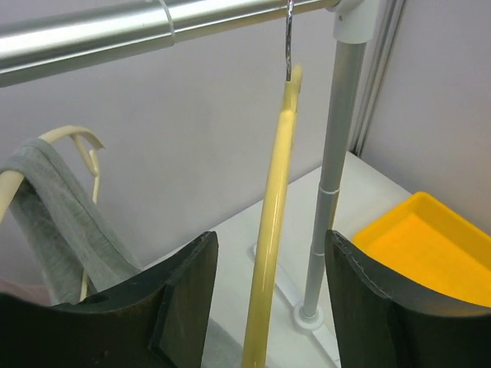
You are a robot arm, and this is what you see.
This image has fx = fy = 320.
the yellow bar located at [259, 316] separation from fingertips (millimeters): 40
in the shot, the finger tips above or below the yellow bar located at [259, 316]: above
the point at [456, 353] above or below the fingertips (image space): below
